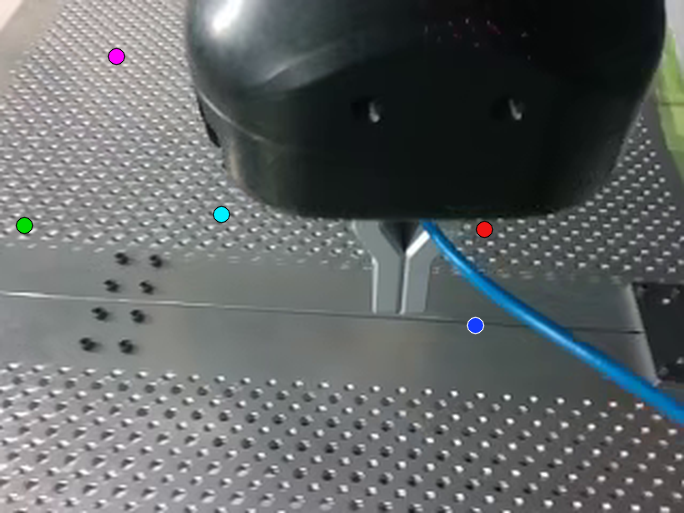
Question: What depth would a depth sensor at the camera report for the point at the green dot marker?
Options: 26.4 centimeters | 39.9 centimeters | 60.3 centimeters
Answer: 60.3 centimeters

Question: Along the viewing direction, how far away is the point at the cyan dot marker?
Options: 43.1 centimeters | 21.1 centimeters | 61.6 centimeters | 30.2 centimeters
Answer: 61.6 centimeters

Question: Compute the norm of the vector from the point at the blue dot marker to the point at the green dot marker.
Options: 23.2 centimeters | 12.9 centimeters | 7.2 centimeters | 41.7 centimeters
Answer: 41.7 centimeters

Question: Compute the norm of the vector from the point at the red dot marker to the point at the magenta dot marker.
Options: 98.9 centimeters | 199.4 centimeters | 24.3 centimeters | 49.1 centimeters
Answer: 49.1 centimeters

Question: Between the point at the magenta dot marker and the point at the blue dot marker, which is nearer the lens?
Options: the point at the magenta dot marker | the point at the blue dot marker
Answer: the point at the blue dot marker

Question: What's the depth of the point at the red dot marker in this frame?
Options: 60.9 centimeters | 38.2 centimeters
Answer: 60.9 centimeters

